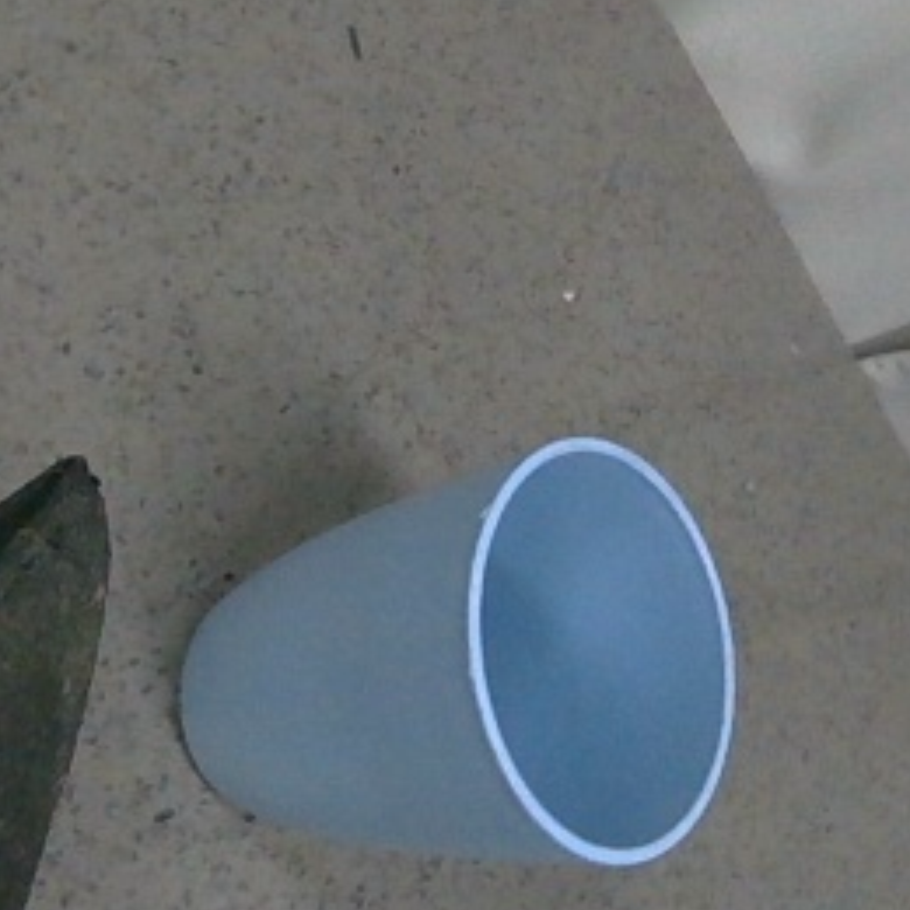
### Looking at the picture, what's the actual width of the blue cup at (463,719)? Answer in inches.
roughly 2.7 in

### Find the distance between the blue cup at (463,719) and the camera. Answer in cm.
roughly 23.7 cm

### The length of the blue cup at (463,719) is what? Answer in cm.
roughly 11.4 cm

